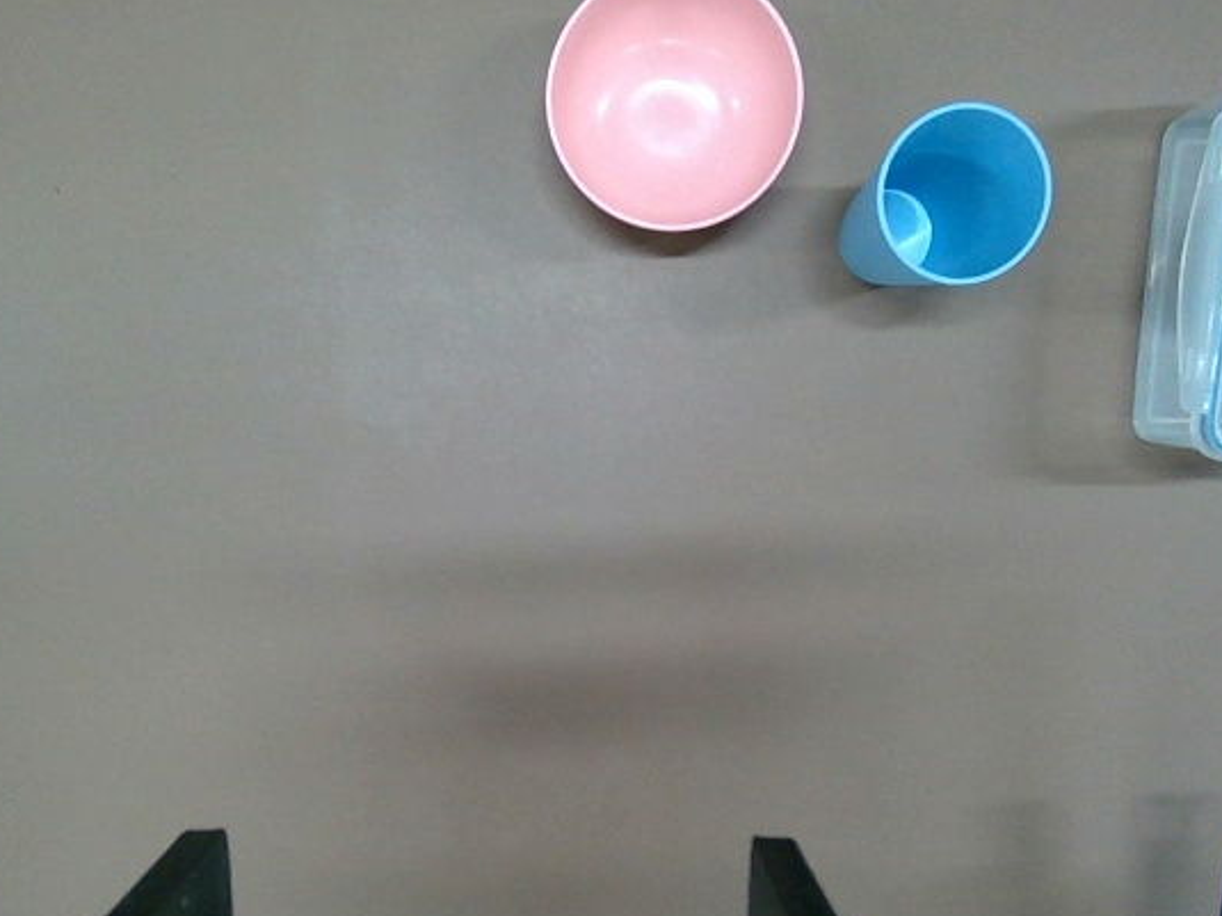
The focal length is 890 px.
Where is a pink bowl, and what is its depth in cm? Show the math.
Position in the image: (674, 85)
Opposite edges: (547, 106), (800, 106)
Apparent size = 800 - 547 = 253 px
Real size ≈ 13.5 cm
Distance from the camera = focal length × real size / apparent size = 890 × 13.5 / 253 = 47.5 cm
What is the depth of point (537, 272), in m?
0.526
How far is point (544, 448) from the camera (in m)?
0.540
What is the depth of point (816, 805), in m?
0.569
